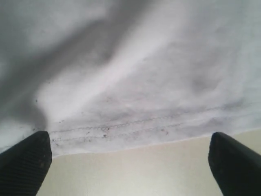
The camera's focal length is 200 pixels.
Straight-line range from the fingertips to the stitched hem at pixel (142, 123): 3.1 cm.
